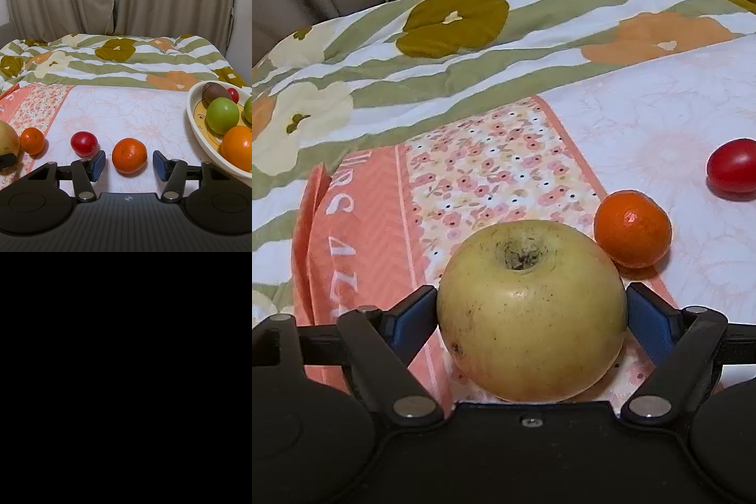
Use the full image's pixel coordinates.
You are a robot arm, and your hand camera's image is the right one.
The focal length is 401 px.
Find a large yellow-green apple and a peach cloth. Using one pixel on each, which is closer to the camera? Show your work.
Large yellow-green apple: at (532, 309), depth ≈ 11.6 cm
Peach cloth: at (346, 215), depth ≈ 23.9 cm
Comparison: 11.6 < 23.9
Closer to the camera: large yellow-green apple
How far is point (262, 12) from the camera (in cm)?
92.7
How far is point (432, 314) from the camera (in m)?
0.132
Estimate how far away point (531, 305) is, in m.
0.116
